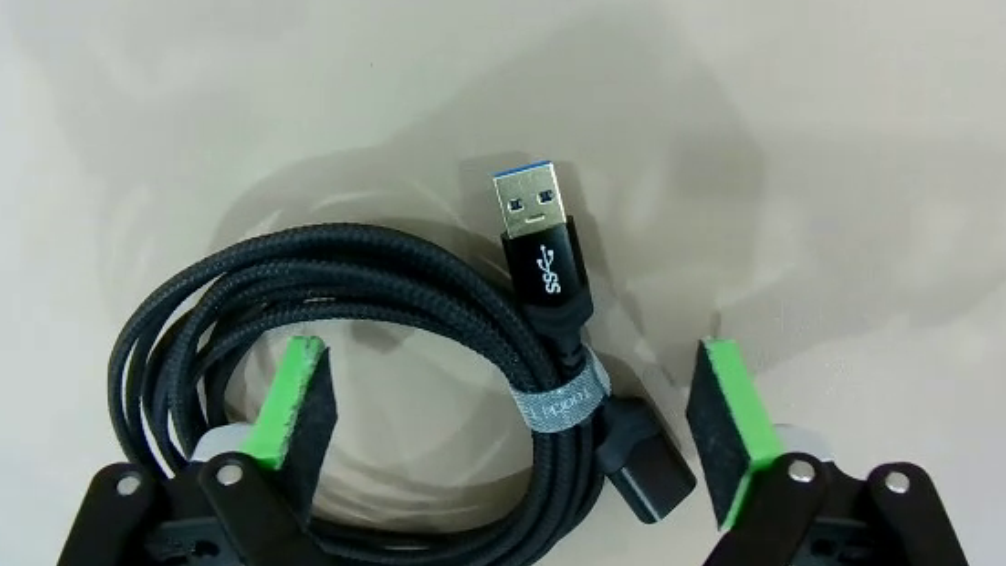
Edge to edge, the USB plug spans 0.5 inches.
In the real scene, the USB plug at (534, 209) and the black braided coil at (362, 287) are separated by 1.5 inches, point to point.
